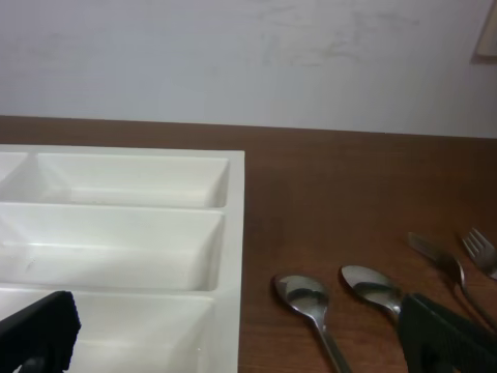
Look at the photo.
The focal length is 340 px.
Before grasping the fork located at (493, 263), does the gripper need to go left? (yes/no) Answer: No
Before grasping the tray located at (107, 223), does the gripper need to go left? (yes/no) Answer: Yes
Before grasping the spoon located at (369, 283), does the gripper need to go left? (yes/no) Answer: No
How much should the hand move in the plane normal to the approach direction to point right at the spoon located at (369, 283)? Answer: Right by 127 mm / down by 145 mm
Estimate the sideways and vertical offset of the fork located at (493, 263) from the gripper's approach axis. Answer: Right by 263 mm / down by 143 mm
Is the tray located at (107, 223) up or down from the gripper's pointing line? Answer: Down
